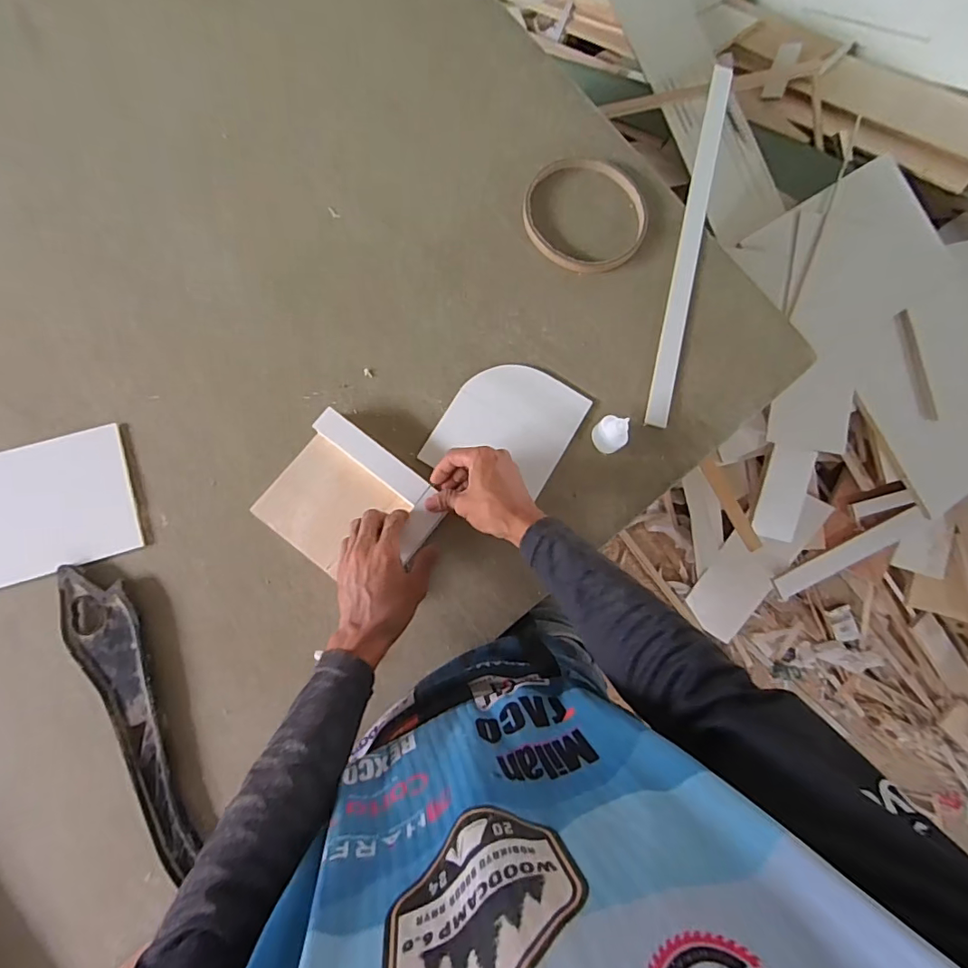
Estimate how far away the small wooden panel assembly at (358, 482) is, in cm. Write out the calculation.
Endpoints: (291, 461), (413, 555)
Physical size: about 17.6 cm
Size in the image = sqrt((413 - 291)^2 + (555 - 461)^2) = 154 px
Focal length: about 510 px
Depth = focal length * physical size / size in the image = 510 * 17.6 / 154 = 58.3 cm
